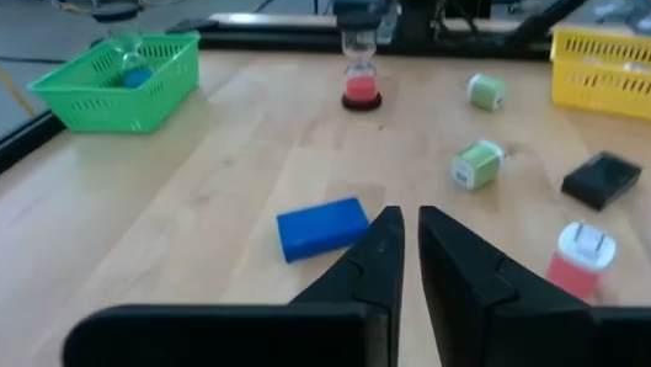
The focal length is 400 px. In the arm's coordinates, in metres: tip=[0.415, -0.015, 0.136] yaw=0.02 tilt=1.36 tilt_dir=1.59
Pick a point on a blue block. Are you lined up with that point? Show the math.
Blue block: at (324, 227)
Where the gripper would land if lowered straight down: below the picture
Gap right in the picture: about -0.044 m
Gap up in the picture: about 0.124 m
Picture right, in the arm's axes = (cos(yaw), sin(yaw)) = (cos(0.02), sin(0.02)) = (1.000, 0.020)
Picture up, in the arm's axes = (-sin(yaw), cos(yaw)) = (-0.020, 1.000)
Move = gap right * picture right + gap up * picture up = -0.044 * (1.000, 0.020) + 0.124 * (-0.020, 1.000) = (-0.046, 0.123) m
Target = tip + move = (0.415, -0.015) + (-0.046, 0.123) = (0.369, 0.108) m
Length of the move = sqrt((-0.046)^2 + 0.123^2) = 0.131 m
Lined up (within 0.02 m)? 0.131 >= 0.02, so no
